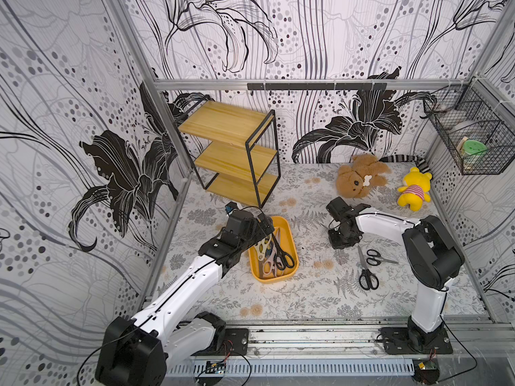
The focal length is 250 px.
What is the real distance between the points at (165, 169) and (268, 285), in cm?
65.8
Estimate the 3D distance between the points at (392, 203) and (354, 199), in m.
0.160
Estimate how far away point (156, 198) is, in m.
1.007
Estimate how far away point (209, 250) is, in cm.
57.6
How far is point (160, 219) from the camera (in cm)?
103.2
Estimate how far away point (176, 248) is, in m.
0.962
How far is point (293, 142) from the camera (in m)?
1.183
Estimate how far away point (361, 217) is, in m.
0.684
